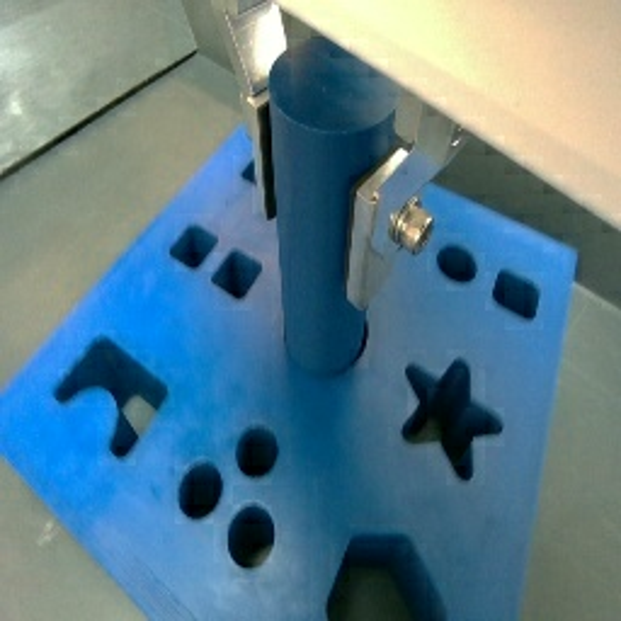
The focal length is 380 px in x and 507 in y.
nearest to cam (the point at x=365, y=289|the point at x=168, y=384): point at x=365, y=289
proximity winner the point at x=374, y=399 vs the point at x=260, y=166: point at x=260, y=166
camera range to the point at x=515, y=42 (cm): 6.1
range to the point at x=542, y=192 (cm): 26.8
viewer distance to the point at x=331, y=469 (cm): 16.2
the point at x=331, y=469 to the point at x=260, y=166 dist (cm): 9.8
